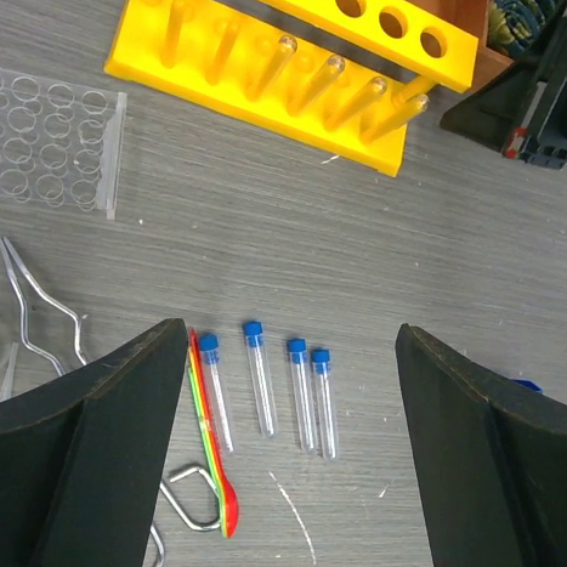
the yellow six-hole tube rack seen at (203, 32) forward distance from tips along the gripper's axis: 0.27 meters
